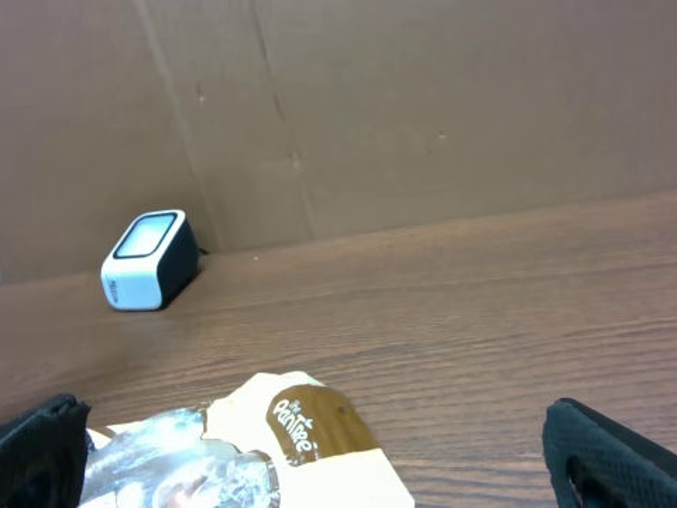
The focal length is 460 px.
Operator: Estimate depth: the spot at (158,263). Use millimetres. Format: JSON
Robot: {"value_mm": 546}
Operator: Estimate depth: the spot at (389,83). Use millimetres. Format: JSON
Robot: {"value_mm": 548}
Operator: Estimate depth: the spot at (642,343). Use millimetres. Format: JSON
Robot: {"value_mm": 346}
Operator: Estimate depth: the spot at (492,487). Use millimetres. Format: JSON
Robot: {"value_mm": 270}
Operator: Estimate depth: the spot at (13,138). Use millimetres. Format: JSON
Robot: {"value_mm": 666}
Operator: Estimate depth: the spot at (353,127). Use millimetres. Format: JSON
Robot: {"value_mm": 579}
